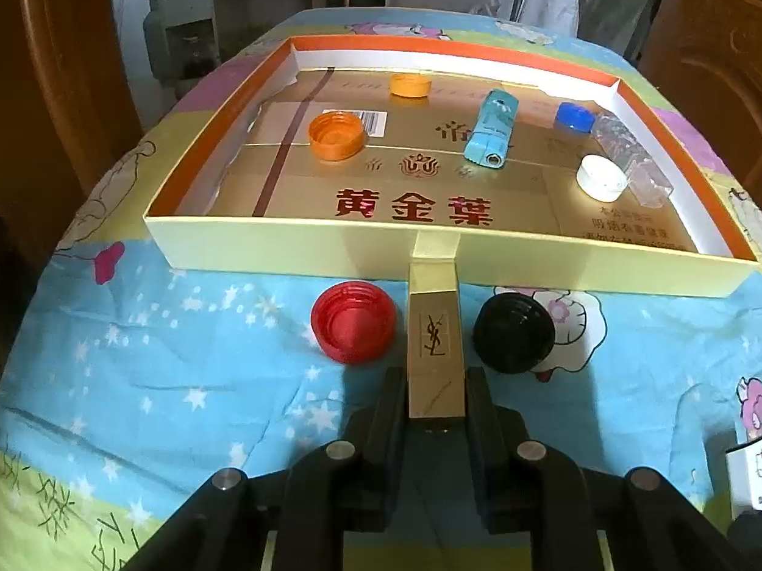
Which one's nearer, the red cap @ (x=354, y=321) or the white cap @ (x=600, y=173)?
Should be the red cap.
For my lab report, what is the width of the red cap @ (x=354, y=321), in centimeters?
Probably around 3.1 cm.
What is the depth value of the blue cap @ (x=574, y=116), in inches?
Close to 9.6 in.
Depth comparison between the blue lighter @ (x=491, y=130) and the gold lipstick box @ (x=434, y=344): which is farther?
the blue lighter
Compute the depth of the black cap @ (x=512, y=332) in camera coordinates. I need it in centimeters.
Its depth is about 13.2 cm.
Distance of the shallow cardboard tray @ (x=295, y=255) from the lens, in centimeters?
Depth: 13.4 cm.
